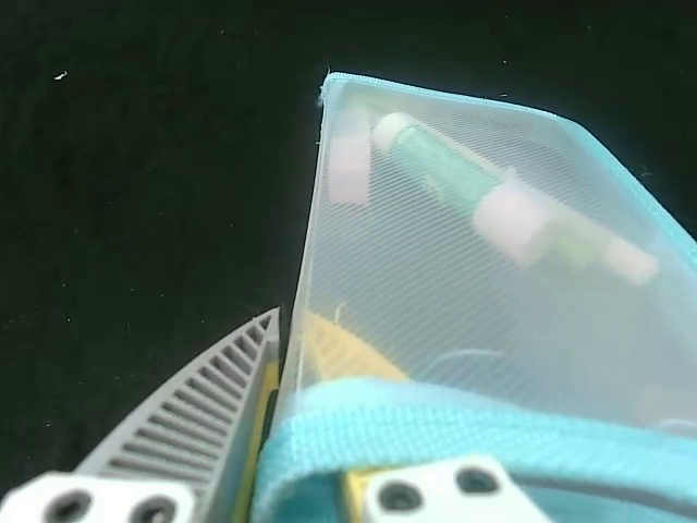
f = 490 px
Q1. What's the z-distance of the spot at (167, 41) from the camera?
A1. 0.298 m.

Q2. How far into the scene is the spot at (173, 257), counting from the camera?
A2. 0.271 m.

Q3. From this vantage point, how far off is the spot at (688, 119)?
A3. 0.324 m.

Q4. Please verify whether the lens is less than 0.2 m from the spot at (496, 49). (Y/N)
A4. N.

